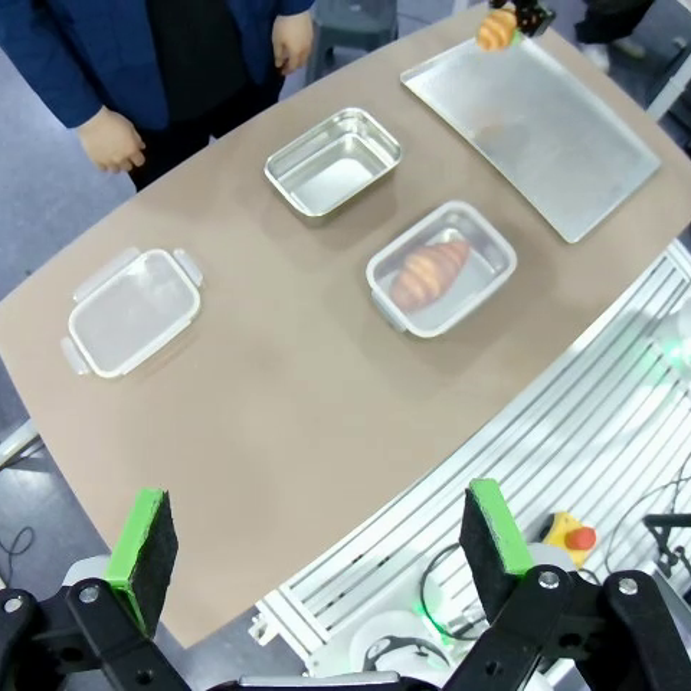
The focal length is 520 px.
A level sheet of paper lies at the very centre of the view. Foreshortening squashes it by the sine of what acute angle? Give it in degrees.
75

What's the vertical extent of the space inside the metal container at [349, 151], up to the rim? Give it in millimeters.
54

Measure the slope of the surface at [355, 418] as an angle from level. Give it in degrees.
0

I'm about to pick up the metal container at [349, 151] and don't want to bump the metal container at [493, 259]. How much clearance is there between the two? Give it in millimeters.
107

